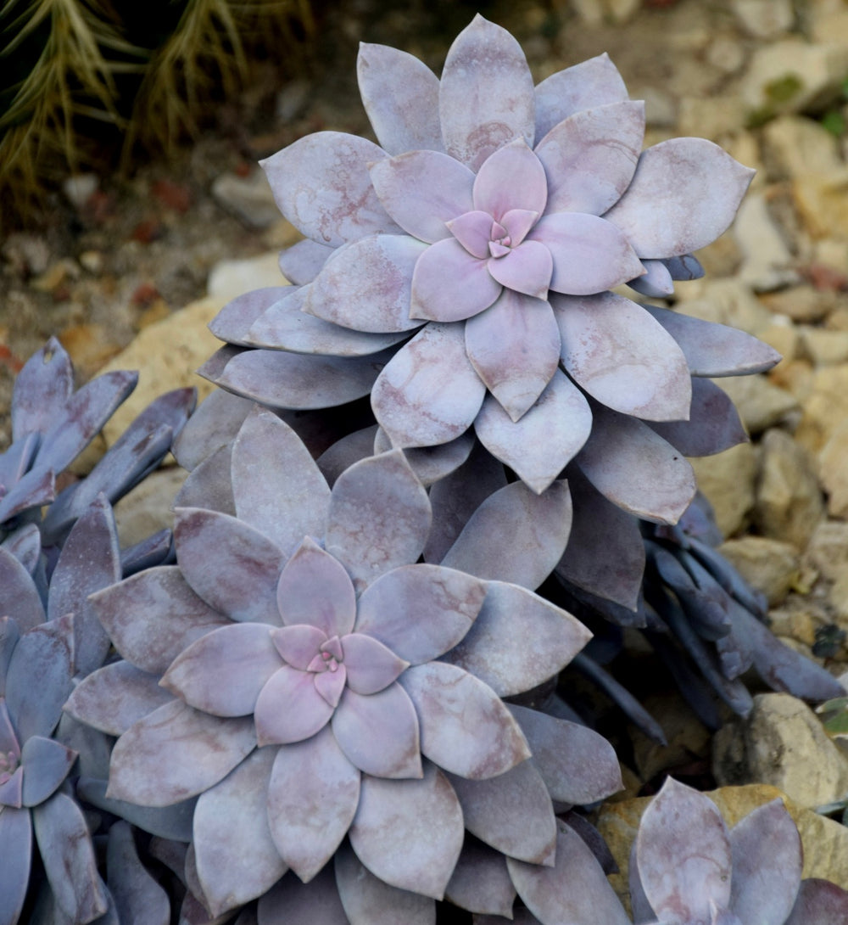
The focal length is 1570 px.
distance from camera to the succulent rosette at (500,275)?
Approximately 40 cm.
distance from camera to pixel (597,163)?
Approximately 40 cm.
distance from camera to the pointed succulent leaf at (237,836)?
Approximately 37 cm.
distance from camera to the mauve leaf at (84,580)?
Approximately 42 cm.
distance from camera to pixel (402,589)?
Approximately 38 cm.
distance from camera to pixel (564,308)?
Approximately 40 cm.
